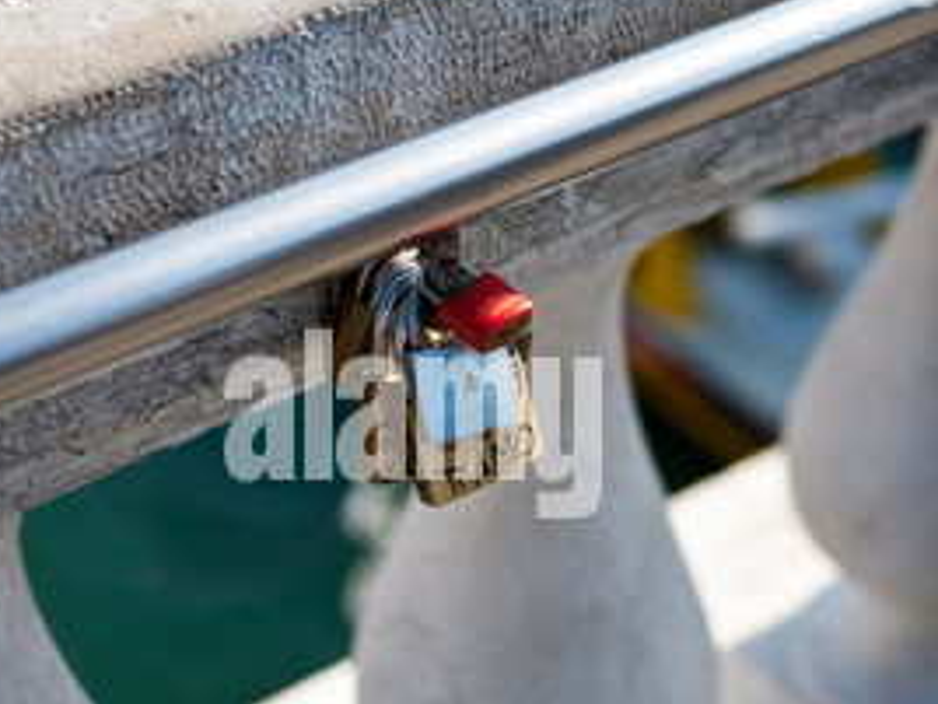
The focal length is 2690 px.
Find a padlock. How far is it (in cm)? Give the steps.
Location: (393, 376)
Endpoints: (383, 481), (397, 257)
Size in pixels = √((397 − 383)² + (481 − 257)²) = 224 px
True size ≈ 7.4 cm
Depth = focal length × true size / size in pixels = 2690 × 7.4 / 224 = 88.9 cm
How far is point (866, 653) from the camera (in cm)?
139.1
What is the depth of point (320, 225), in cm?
80.8
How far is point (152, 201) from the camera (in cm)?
85.3
